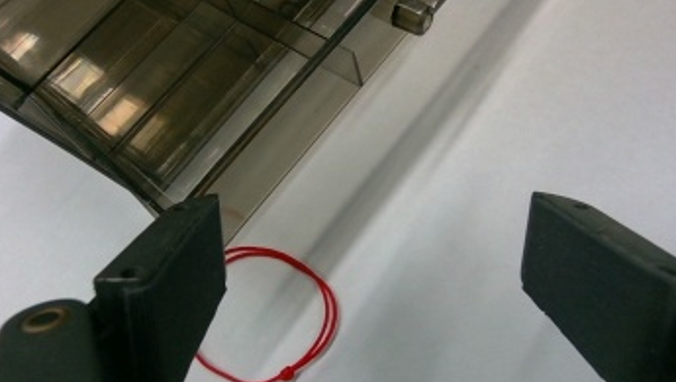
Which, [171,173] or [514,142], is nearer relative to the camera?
[514,142]

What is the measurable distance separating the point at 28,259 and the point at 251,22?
0.152 m

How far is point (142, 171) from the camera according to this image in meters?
0.177

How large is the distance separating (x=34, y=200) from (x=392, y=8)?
200 mm

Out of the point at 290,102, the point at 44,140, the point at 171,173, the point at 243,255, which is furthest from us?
the point at 44,140

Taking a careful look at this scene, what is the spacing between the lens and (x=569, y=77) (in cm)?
16.6

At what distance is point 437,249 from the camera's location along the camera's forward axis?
150mm

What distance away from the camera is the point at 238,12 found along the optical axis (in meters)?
0.176

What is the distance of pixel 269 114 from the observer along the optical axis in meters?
0.115

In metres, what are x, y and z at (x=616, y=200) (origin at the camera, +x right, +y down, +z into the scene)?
(0.093, 0.003, 0.142)

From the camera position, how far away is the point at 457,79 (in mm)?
179

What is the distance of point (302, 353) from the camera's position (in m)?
0.148

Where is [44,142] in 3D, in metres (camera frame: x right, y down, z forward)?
(-0.162, -0.027, 0.233)

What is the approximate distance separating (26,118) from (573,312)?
16.0 cm

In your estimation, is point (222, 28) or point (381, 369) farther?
point (222, 28)

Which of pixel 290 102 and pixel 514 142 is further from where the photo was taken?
pixel 514 142

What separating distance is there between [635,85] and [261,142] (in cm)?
14.0

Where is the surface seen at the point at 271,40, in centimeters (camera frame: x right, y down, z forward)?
(-3.1, -7.0, 19.7)

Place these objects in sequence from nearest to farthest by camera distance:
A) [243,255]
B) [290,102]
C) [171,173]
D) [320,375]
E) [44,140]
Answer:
[290,102]
[320,375]
[243,255]
[171,173]
[44,140]

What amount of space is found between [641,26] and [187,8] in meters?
0.178

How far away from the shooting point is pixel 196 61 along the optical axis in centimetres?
17.4

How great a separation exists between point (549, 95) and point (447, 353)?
10.5cm

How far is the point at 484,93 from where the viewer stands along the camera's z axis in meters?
0.172
